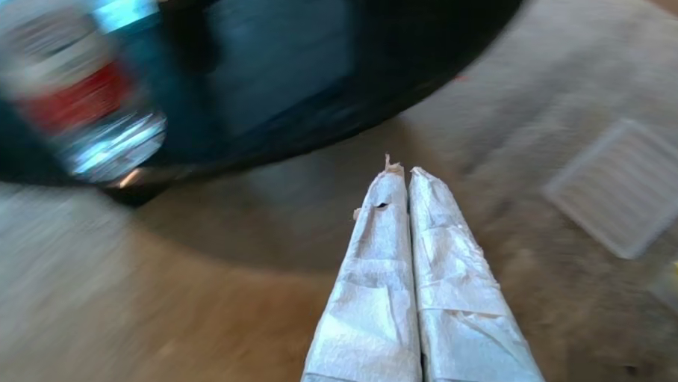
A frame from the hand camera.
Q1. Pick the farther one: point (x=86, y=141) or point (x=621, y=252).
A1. Point (x=621, y=252) lies farther out.

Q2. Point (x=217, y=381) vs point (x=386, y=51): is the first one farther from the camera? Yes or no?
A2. yes

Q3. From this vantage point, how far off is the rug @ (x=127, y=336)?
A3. It's roughly 76.8 cm from the lens.

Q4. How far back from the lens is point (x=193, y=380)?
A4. Approximately 72.8 cm.

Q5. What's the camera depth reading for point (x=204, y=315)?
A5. That's 77.9 cm.

